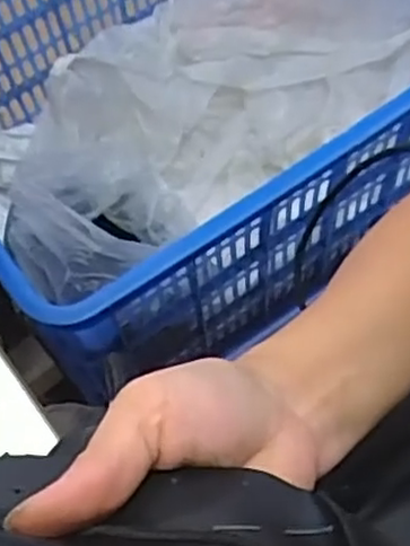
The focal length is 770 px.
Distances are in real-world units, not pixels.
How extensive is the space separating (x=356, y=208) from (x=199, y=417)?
62.3 cm

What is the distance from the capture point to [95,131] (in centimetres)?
94.8

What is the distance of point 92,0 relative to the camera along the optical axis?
899mm

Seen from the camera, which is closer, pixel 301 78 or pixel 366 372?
pixel 366 372

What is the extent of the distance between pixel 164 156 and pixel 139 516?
2.563 ft

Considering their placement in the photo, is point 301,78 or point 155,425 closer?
point 155,425

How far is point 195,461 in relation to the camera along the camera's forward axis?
0.764 ft

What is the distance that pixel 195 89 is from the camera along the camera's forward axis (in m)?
0.98

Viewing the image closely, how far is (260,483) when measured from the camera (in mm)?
228

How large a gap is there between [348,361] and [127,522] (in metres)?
0.12

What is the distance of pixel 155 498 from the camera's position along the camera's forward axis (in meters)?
0.22

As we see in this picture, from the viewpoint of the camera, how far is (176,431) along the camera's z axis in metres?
0.23

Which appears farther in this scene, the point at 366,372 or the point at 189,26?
the point at 189,26

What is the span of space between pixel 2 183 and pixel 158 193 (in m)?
0.26

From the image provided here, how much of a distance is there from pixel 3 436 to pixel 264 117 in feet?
2.15

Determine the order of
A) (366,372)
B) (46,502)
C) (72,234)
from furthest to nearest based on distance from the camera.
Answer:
(72,234)
(366,372)
(46,502)

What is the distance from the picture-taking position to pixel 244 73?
98.5 cm

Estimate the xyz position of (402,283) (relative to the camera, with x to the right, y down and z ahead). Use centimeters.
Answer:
(8.3, 0.5, 32.7)

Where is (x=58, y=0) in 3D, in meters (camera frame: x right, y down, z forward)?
(-0.162, -0.298, 0.878)

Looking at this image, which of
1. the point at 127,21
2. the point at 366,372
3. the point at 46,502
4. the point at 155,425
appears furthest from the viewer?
the point at 127,21

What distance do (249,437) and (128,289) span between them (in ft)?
1.20

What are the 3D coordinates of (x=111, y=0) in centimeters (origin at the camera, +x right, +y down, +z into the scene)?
(-10.8, -31.0, 91.4)

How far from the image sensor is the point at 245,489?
0.23 metres
